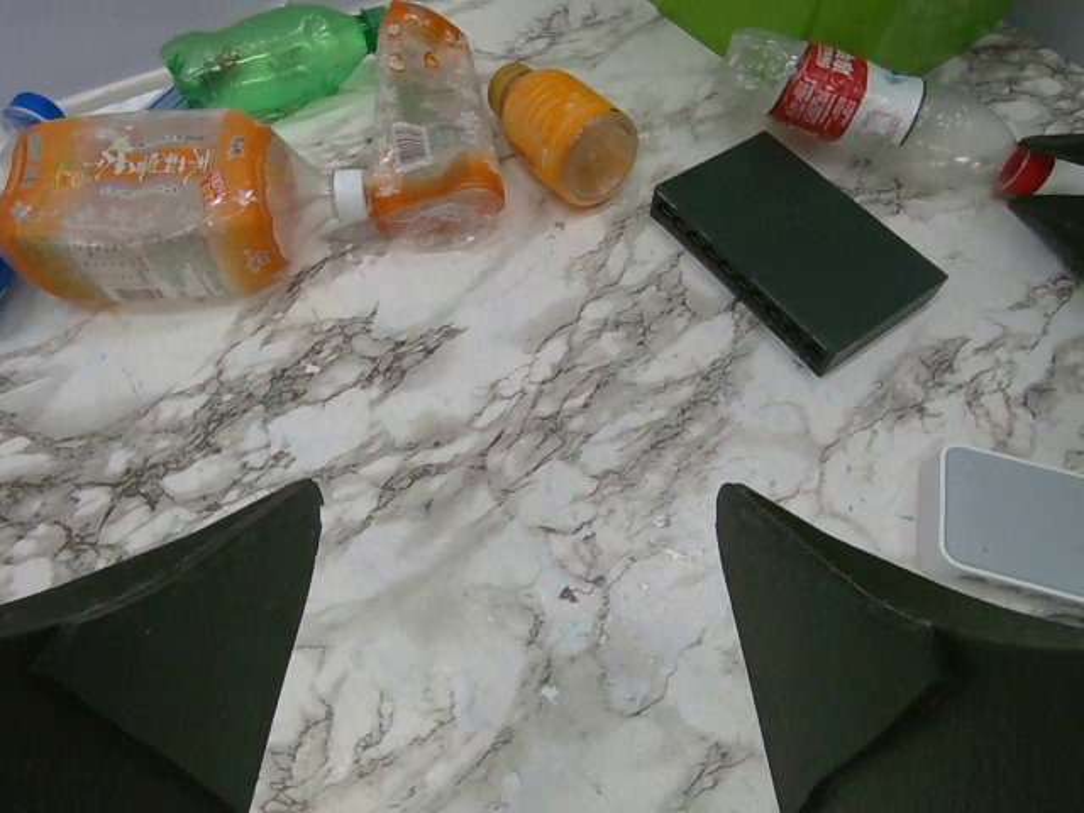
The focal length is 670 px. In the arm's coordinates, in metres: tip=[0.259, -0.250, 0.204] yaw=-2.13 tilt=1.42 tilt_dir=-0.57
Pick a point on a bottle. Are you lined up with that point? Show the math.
Bottle: at (578, 143)
Spot straight below the gripper: (528, 663)
Error right in the image: about 0.029 m
Error up in the image: about 0.289 m
Image right, in the arm's axes = (cos(yaw), sin(yaw)) = (cos(-2.13), sin(-2.13)) = (-0.531, -0.848)
Image up, in the arm's axes = (-sin(yaw), cos(yaw)) = (0.848, -0.531)
Move = error right * image right + error up * image up = 0.029 * (-0.531, -0.848) + 0.289 * (0.848, -0.531) = (0.230, -0.178) m
Goal = tip + move = (0.259, -0.250) + (0.230, -0.178) = (0.489, -0.428) m
Distance to move = sqrt(0.230^2 + (-0.178)^2) = 0.291 m
Lined up (within 0.02 m)? 0.291 >= 0.02, so no
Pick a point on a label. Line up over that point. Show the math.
Label: at (837, 94)
Spot straight below the gripper: (528, 663)
Error right in the image: about 0.193 m
Error up in the image: about 0.326 m
Image right, in the arm's axes = (cos(yaw), sin(yaw)) = (cos(-2.13), sin(-2.13)) = (-0.531, -0.848)
Image up, in the arm's axes = (-sin(yaw), cos(yaw)) = (0.848, -0.531)
Move = error right * image right + error up * image up = 0.193 * (-0.531, -0.848) + 0.326 * (0.848, -0.531) = (0.174, -0.337) m
Goal = tip + move = (0.259, -0.250) + (0.174, -0.337) = (0.433, -0.587) m
Distance to move = sqrt(0.174^2 + (-0.337)^2) = 0.379 m
Lined up to begin with (within 0.02 m)? 0.379 >= 0.02, so no
